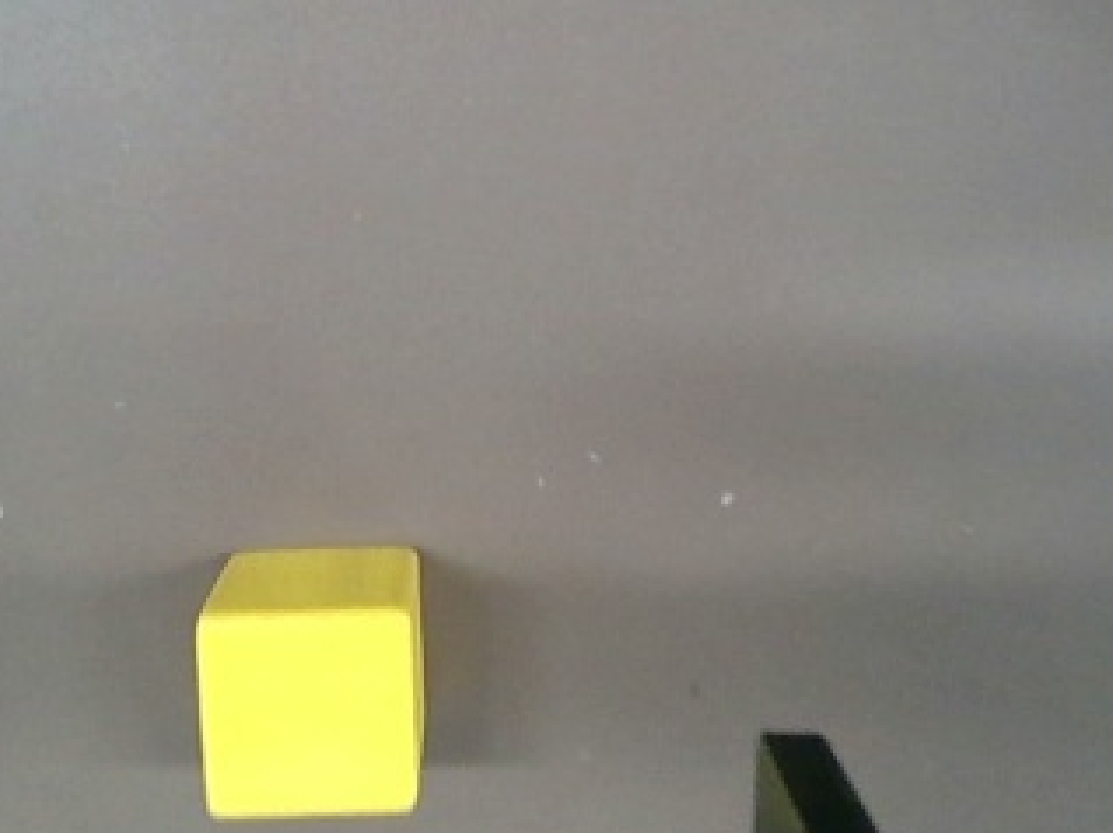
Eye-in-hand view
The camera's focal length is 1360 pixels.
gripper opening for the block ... 5 cm
